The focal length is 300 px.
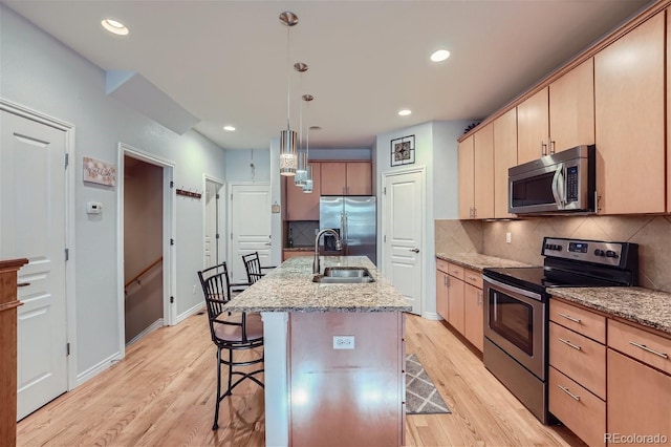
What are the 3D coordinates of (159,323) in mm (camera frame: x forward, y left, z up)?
(3859, 2227, -1270)

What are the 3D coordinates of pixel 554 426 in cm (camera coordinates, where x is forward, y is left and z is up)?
(191, -137, -127)

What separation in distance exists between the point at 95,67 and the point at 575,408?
4204mm

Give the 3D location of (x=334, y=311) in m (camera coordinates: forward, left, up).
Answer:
(1.48, 0.00, -0.43)

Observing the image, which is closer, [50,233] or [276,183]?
[50,233]

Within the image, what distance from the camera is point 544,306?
1.88 m

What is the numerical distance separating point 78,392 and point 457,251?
400 cm

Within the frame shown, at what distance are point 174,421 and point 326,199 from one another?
3.39 m

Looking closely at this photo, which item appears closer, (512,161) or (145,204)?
(512,161)

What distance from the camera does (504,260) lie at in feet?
10.7

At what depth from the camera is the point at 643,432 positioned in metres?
1.33

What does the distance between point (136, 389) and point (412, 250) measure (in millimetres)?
3292

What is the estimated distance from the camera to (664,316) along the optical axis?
132 cm

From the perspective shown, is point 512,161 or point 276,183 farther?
point 276,183

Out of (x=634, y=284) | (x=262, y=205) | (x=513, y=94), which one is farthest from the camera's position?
(x=262, y=205)

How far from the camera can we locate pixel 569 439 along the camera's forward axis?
5.92ft

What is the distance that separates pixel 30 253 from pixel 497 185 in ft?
12.5

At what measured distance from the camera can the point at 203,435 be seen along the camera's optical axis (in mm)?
1849

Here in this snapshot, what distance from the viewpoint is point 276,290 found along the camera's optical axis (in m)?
1.83

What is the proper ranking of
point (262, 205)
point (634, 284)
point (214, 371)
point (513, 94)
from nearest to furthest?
point (634, 284) → point (214, 371) → point (513, 94) → point (262, 205)

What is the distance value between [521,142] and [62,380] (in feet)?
13.5

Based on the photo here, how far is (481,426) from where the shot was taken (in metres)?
1.92

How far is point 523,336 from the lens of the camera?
6.86ft
